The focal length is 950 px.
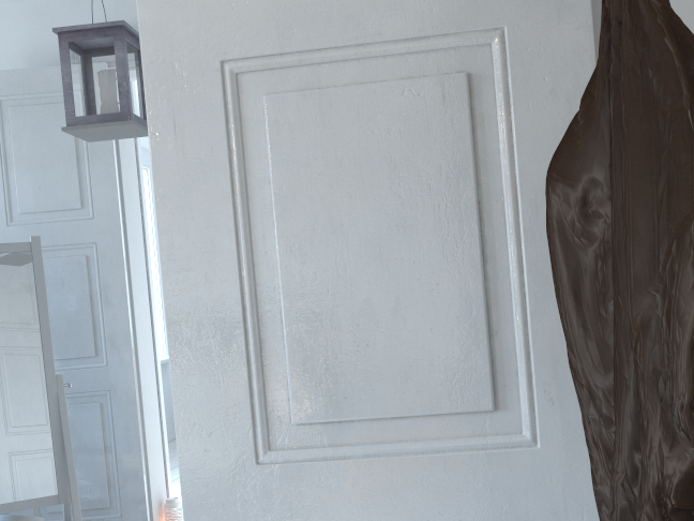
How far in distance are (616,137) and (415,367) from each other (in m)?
0.50

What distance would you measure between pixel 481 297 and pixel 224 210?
404mm

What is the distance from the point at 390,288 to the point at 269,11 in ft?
1.47

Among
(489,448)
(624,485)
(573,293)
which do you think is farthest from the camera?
(489,448)

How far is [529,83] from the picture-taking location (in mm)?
1370

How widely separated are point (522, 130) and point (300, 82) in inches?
13.2

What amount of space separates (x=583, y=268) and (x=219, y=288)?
1.93 feet

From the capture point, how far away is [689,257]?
0.92m

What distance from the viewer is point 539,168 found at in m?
1.36

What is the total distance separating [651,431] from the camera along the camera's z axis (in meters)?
0.94

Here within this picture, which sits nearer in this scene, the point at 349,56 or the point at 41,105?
the point at 349,56

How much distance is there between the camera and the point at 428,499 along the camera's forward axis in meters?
1.38

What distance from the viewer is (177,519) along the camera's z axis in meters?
4.75

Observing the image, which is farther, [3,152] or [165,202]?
[3,152]

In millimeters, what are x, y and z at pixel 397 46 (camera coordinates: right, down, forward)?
(74, -310, 1402)

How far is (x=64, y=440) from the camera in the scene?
398cm

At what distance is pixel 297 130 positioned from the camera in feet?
4.66

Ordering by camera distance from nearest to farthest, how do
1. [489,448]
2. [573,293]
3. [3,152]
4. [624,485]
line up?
[624,485] < [573,293] < [489,448] < [3,152]

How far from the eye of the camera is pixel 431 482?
1.38 m

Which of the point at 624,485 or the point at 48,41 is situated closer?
the point at 624,485

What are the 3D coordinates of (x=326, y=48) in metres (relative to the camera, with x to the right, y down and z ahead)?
(-0.03, -0.31, 1.42)

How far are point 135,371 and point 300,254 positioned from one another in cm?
341

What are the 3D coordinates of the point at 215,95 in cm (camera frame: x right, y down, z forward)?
(-20, -24, 144)
